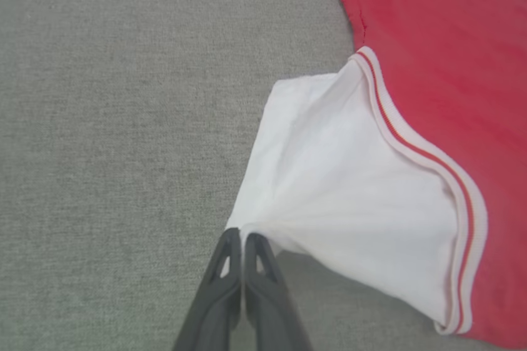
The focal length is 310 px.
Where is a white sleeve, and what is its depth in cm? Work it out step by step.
Position in the image: (343, 193)
Endpoints: (258, 128), (457, 220)
Apparent size = √((457 − 258)² + (220 − 128)²) = 219 px
Physical size ≈ 10.7 cm
Distance from the camera = focal length × physical size ÷ apparent size = 310 × 10.7 ÷ 219 = 15.1 cm
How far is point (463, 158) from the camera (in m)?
0.164
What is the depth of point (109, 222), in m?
0.139
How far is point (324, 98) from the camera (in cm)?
16.6
